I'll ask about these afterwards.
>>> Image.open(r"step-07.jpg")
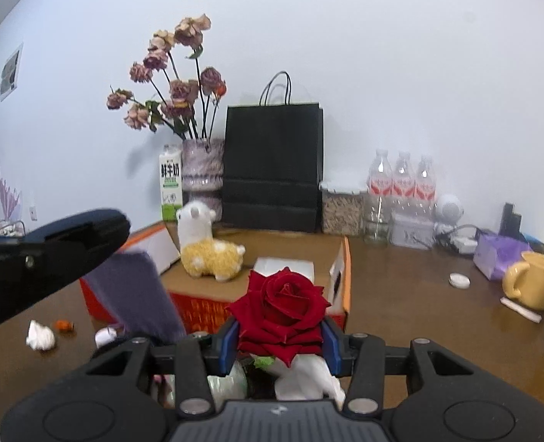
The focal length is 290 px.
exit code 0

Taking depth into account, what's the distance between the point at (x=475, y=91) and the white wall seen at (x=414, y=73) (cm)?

approximately 18.7 centimetres

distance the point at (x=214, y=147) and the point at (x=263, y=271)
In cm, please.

approximately 48.2 centimetres

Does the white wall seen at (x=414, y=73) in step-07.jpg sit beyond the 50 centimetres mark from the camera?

yes

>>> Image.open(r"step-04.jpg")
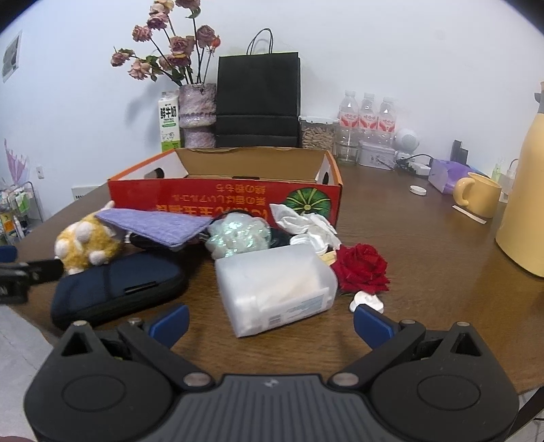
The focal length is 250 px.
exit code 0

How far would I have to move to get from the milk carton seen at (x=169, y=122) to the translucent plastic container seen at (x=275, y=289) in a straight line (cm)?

approximately 81.0 centimetres

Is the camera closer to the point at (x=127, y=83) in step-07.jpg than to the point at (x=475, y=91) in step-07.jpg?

no

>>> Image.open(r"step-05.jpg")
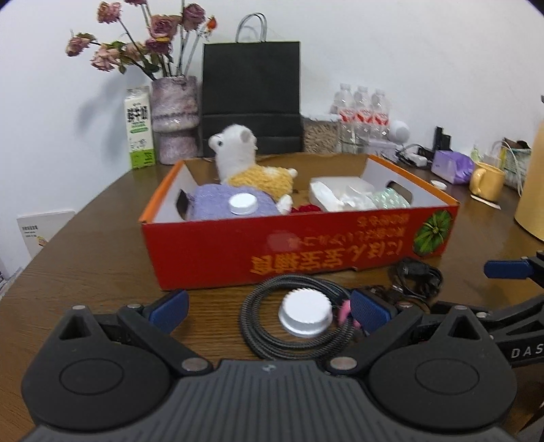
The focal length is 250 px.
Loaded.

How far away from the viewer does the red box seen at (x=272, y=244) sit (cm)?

approximately 20.9 centimetres

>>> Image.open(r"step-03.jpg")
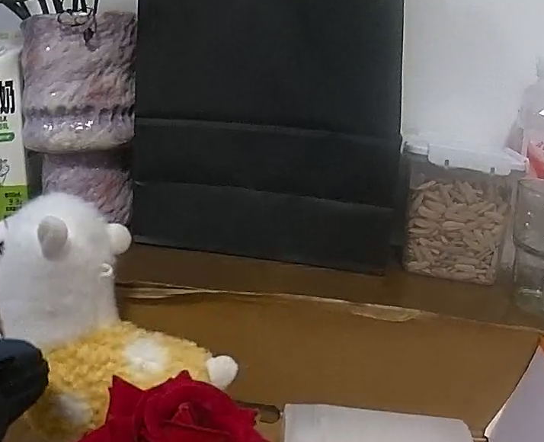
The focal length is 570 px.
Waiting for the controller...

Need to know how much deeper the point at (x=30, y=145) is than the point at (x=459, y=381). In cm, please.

approximately 28.9 centimetres

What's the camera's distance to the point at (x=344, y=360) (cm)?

approximately 27.9 centimetres

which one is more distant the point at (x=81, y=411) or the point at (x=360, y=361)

the point at (x=360, y=361)

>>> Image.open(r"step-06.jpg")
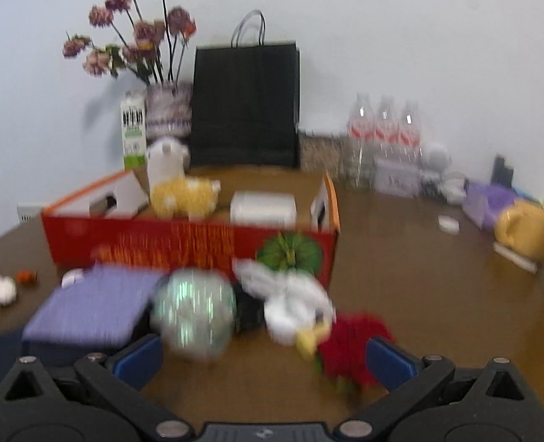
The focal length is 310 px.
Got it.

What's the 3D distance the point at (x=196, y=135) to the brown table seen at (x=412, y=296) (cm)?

approximately 63.2 centimetres

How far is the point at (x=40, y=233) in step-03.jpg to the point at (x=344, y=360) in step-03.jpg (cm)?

approximately 15.9 centimetres

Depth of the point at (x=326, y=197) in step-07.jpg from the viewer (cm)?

approximately 69.3 centimetres

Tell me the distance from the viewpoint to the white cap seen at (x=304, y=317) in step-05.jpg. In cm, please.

approximately 18.0 centimetres

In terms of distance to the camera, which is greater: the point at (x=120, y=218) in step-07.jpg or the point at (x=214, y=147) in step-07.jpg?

the point at (x=214, y=147) in step-07.jpg

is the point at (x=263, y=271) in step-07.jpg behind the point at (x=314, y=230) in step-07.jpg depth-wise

no

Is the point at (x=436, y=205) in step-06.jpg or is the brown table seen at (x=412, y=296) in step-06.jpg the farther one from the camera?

the point at (x=436, y=205) in step-06.jpg

